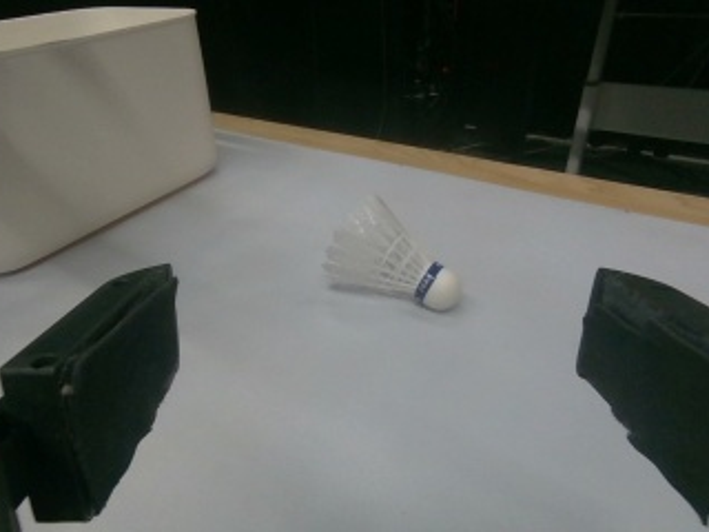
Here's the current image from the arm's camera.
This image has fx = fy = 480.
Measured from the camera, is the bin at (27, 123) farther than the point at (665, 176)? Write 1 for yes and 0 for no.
0

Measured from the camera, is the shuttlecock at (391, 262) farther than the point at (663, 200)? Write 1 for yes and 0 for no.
0

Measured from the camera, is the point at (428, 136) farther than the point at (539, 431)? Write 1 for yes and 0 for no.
1

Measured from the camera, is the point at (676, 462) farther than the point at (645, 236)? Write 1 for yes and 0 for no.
0

